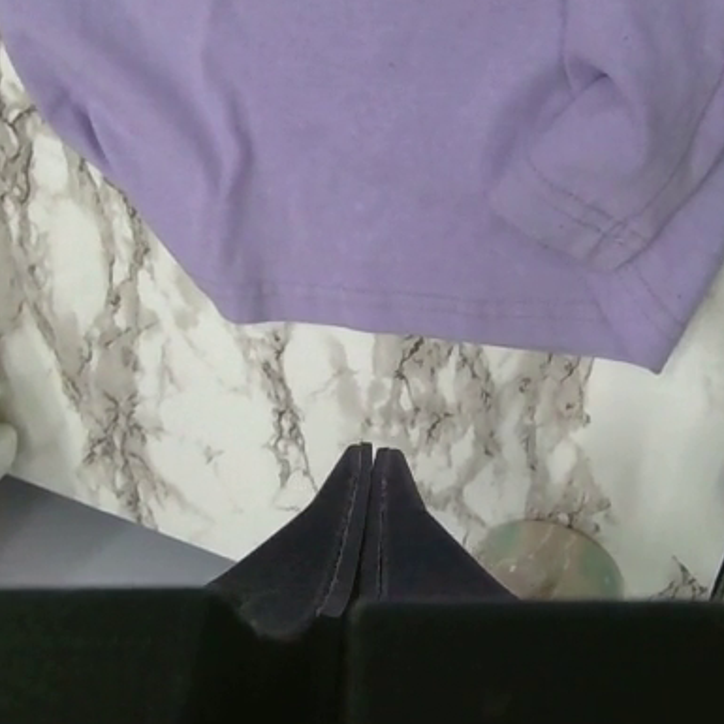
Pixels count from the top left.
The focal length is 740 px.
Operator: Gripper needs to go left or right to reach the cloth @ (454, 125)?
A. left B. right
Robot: B
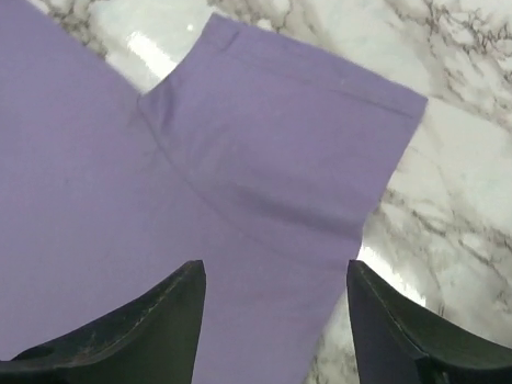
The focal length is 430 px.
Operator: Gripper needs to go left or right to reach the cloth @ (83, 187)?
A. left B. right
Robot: A
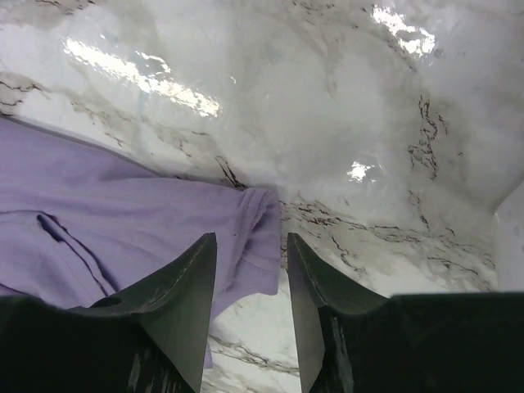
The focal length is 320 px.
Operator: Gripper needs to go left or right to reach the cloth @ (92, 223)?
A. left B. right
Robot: A
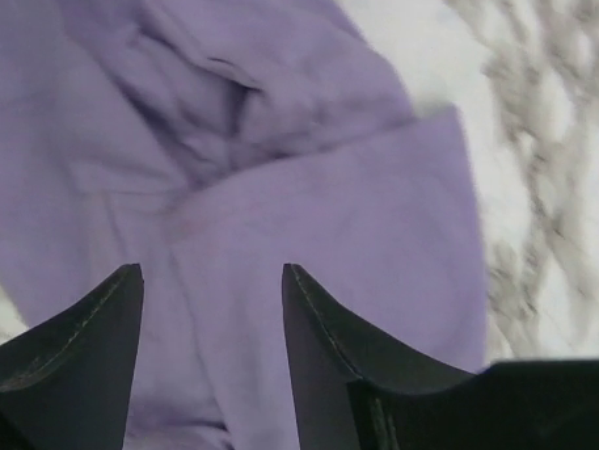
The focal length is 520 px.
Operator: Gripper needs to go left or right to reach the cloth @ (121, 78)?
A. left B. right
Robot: A
